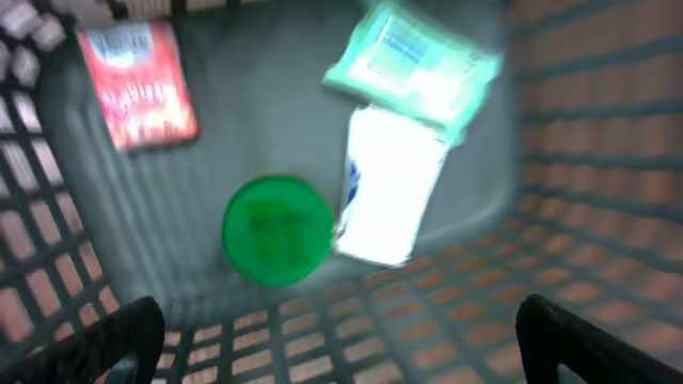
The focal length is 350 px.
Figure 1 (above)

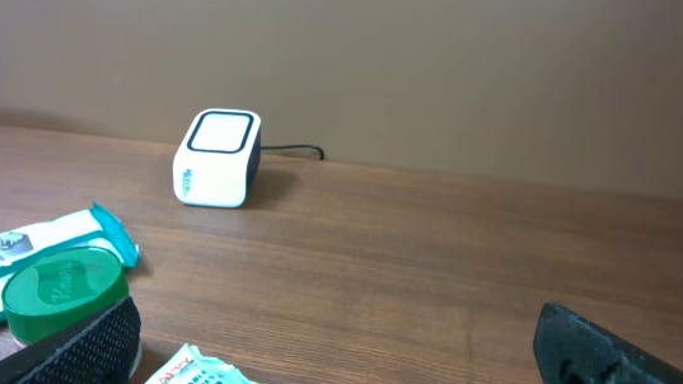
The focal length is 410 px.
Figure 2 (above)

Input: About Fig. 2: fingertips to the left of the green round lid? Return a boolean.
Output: false
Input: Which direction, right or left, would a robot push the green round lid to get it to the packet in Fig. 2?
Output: right
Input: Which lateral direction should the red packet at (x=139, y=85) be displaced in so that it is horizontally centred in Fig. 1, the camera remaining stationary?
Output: right
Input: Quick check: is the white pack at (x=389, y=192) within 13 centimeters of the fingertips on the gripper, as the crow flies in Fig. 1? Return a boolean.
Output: false
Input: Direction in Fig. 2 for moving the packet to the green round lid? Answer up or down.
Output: up
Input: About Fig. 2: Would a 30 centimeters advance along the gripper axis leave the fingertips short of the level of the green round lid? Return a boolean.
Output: false
